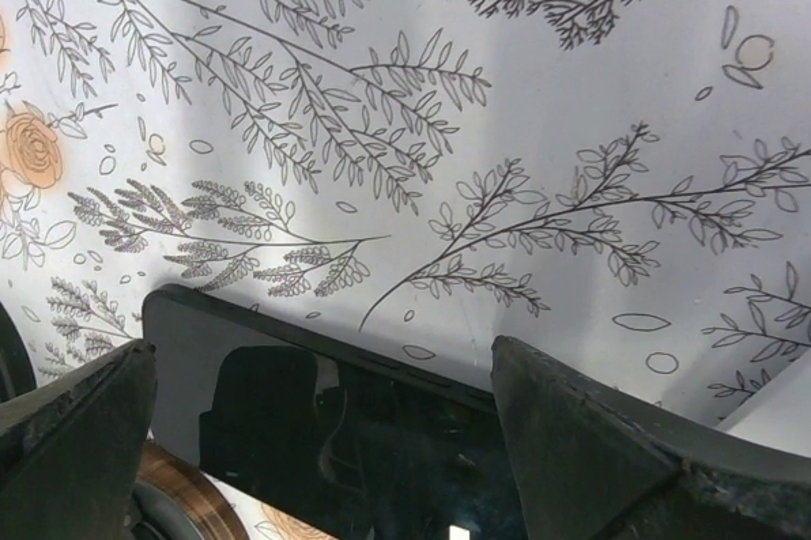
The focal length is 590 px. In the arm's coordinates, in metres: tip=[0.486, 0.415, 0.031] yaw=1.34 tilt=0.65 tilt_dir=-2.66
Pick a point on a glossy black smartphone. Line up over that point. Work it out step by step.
Glossy black smartphone: at (351, 437)
Going straight down, the gripper lands at: (359, 317)
Offset right in the image: about 0.000 m
Offset up in the image: about -0.037 m
Image right, in the arm's axes = (cos(yaw), sin(yaw)) = (cos(1.34), sin(1.34)) = (0.229, 0.973)
Image up, in the arm's axes = (-sin(yaw), cos(yaw)) = (-0.973, 0.229)
Move = offset right * image right + offset up * image up = 0.000 * (0.229, 0.973) + (-0.037) * (-0.973, 0.229) = (0.036, -0.008) m
Target = tip + move = (0.486, 0.415) + (0.036, -0.008) = (0.522, 0.407) m
Length of the move = sqrt(0.036^2 + (-0.008)^2) = 0.037 m
Lined up before moving (within 0.02 m)? 0.037 >= 0.02, so no
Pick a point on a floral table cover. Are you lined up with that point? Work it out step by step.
Floral table cover: at (442, 147)
Going straight down, the gripper lands at: (359, 317)
Offset right in the image: about 0.021 m
Offset up in the image: about 0.050 m
Image right, in the arm's axes = (cos(yaw), sin(yaw)) = (cos(1.34), sin(1.34)) = (0.229, 0.973)
Image up, in the arm's axes = (-sin(yaw), cos(yaw)) = (-0.973, 0.229)
Move = offset right * image right + offset up * image up = 0.021 * (0.229, 0.973) + 0.050 * (-0.973, 0.229) = (-0.044, 0.032) m
Target = tip + move = (0.486, 0.415) + (-0.044, 0.032) = (0.442, 0.447) m
Length of the move = sqrt((-0.044)^2 + 0.032^2) = 0.054 m
Lined up (within 0.02 m)? 0.054 >= 0.02, so no
